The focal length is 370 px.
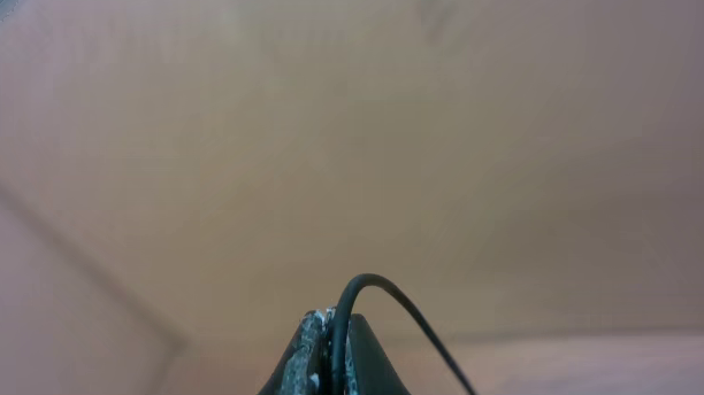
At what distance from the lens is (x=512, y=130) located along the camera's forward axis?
38.3cm

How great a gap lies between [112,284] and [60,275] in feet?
0.361

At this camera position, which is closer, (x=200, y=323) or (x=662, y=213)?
(x=662, y=213)

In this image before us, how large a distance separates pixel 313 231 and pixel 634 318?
0.476 metres

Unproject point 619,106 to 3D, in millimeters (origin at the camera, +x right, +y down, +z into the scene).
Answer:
(244, -83, 342)

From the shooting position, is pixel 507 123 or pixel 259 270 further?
pixel 259 270

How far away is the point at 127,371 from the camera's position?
0.887 m

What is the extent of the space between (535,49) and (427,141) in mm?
136

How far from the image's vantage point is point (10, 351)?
0.716 meters

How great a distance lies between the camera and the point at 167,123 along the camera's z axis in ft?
1.627

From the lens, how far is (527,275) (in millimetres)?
525

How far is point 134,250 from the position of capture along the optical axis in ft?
2.480

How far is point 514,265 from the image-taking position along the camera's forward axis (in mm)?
518

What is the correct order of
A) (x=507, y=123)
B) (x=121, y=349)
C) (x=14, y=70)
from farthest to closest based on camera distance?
(x=121, y=349) > (x=14, y=70) > (x=507, y=123)

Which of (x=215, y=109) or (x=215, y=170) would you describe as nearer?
(x=215, y=109)

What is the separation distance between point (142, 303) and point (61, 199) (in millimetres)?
362

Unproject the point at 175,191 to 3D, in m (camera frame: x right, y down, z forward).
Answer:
(-0.283, -0.010, 0.589)

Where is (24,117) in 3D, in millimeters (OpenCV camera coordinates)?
(-507, -124, 560)

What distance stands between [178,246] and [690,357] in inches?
31.43

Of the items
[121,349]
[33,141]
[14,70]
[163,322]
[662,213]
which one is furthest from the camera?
[163,322]

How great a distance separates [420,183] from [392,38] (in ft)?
0.581

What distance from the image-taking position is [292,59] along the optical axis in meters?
0.390

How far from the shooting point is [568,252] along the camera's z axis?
0.479m
